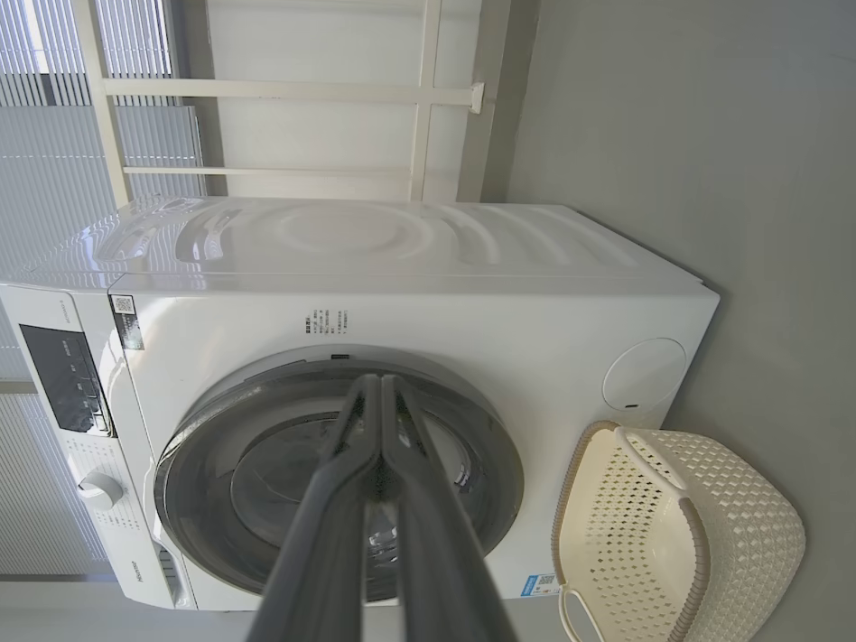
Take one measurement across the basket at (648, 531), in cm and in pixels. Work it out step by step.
True size: about 30.1 cm
Edges: (553, 531), (804, 531)
Size in the image = 804 - 553 = 251 px
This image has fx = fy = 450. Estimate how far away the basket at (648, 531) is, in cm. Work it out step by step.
Distance = focal length * true size / size in the image = 450 * 30.1 / 251 = 54.0 cm
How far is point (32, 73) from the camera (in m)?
1.065
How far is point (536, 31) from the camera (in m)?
1.041
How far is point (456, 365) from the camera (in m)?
0.511
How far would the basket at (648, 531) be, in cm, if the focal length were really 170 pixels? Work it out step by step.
Distance = focal length * true size / size in the image = 170 * 30.1 / 251 = 20.4 cm
